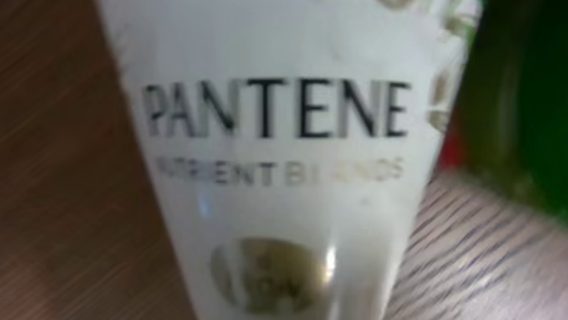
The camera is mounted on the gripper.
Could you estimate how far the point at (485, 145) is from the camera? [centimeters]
12.4 centimeters.
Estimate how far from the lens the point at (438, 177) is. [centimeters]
14.3 centimeters.
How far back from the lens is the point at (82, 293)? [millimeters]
133 millimeters.
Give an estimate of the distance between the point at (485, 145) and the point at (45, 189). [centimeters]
13.8 centimeters.
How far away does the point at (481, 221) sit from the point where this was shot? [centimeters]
14.8 centimeters.
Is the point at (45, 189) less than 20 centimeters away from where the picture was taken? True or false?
True.
